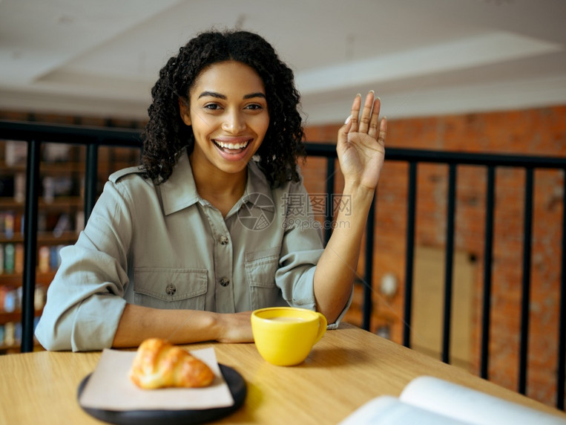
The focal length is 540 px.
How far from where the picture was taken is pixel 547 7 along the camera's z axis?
2662 millimetres

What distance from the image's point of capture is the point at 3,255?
6.04m

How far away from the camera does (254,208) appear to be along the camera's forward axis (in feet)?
3.56

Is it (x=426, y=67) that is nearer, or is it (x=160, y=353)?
(x=160, y=353)

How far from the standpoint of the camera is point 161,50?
17.6 feet

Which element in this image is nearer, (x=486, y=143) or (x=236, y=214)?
(x=236, y=214)

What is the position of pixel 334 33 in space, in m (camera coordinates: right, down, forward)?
(0.42, -1.47, 4.41)

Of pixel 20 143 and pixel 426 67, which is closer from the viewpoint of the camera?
pixel 426 67

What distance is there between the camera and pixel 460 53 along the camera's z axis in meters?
4.39

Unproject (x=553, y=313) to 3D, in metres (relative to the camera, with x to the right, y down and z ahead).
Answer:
(2.34, 0.87, 4.59)

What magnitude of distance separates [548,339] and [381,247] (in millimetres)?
2110

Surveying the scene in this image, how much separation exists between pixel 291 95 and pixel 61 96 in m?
7.17

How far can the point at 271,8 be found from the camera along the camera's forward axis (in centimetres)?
374

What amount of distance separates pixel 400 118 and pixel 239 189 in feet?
17.1

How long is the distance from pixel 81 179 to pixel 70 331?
657cm

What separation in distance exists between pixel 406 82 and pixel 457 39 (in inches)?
34.7

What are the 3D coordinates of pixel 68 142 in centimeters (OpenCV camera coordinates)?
(-45, -15, 113)

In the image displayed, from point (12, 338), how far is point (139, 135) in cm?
579

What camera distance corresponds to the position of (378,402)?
0.49m

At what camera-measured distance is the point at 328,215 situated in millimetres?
1104

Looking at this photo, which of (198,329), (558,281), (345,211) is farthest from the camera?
(558,281)

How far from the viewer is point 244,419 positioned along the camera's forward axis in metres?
0.53

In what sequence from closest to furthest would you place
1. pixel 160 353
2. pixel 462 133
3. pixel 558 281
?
pixel 160 353
pixel 558 281
pixel 462 133
